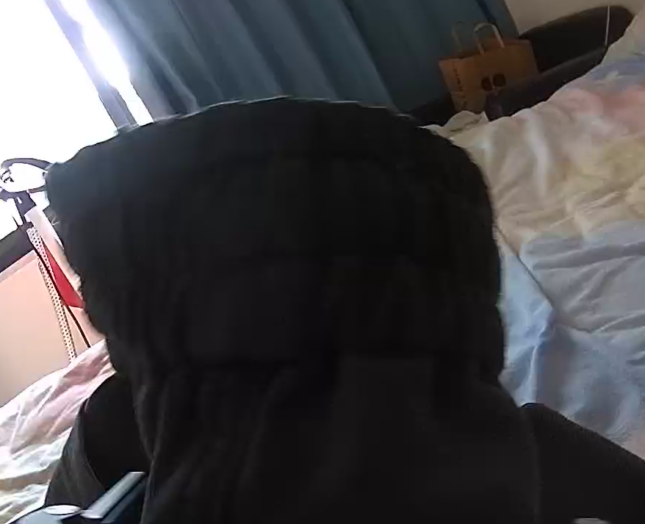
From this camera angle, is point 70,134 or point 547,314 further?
point 70,134

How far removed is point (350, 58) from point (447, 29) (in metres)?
0.394

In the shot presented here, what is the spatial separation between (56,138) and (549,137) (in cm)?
158.8

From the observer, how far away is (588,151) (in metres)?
0.598

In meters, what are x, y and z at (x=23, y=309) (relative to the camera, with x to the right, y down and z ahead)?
(-0.960, 0.125, 1.588)

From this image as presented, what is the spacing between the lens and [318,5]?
1.689 m

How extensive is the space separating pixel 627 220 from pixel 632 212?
1.9 centimetres

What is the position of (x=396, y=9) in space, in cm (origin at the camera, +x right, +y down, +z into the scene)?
(26.8, -88.3, 175.7)

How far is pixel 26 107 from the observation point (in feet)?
5.427

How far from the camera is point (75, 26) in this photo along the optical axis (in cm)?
150.5

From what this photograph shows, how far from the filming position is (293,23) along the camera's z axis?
1649mm

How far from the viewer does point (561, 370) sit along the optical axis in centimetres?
27.2

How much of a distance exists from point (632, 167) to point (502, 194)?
16.1 centimetres

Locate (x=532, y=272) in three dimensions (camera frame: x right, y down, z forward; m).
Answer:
(0.165, 0.003, 0.410)

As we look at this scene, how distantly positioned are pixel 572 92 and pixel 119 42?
1.299m

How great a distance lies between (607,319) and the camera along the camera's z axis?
29.5 cm

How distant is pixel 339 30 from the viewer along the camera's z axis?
1711 mm

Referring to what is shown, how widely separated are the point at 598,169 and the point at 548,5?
134.5 cm

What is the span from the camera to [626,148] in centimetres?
55.6
